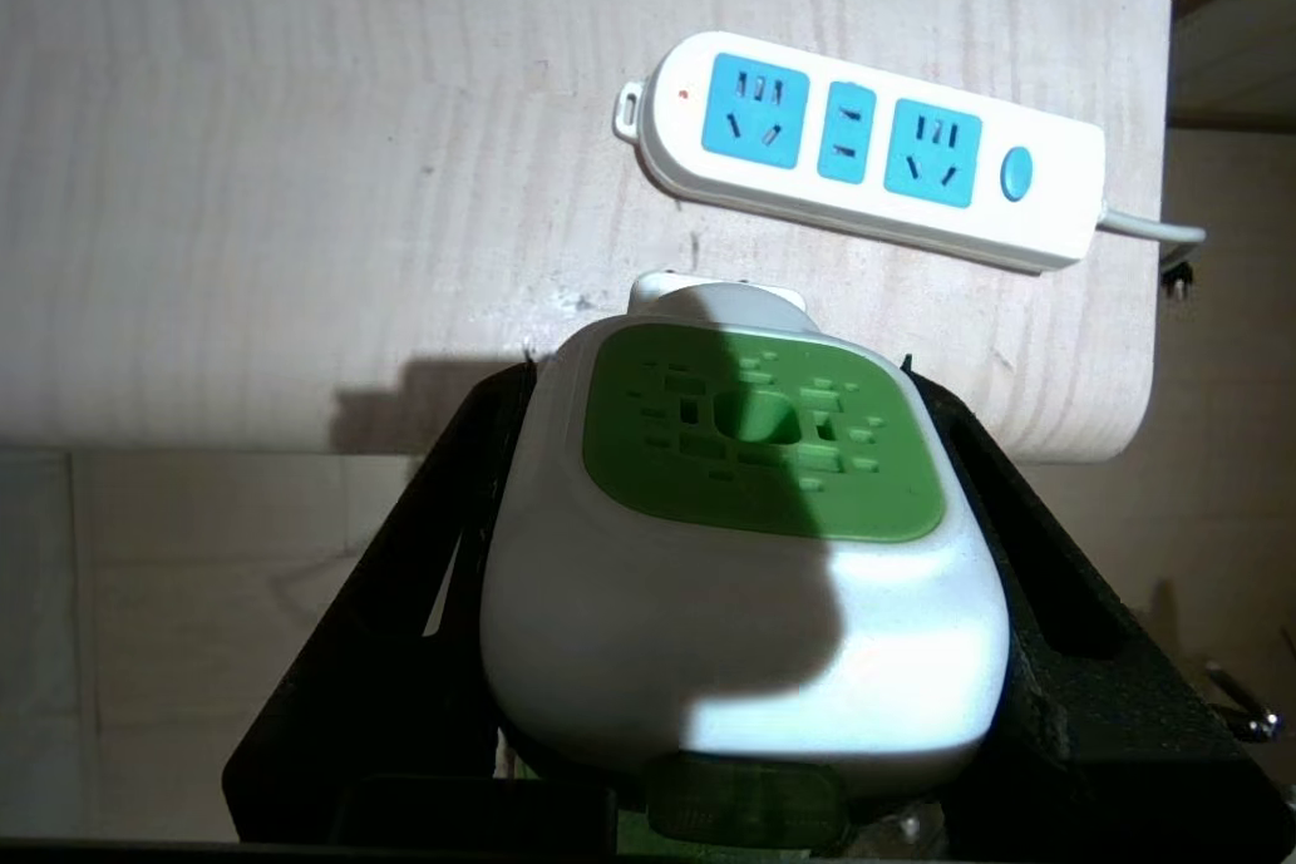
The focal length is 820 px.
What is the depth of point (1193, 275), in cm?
112.9
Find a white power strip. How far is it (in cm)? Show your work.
Pixel: (860, 148)
Edges: (619, 96), (1102, 201)
Size in pixels = sqrt((1102 - 619)^2 + (201 - 96)^2) = 494 px
True size ≈ 17.8 cm
Distance from the camera = focal length * true size / size in pixels = 820 * 17.8 / 494 = 29.5 cm
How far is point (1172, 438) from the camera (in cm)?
117.3
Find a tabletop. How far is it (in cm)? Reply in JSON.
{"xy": [212, 212], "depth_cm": 26.8}
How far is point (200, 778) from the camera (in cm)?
104.9
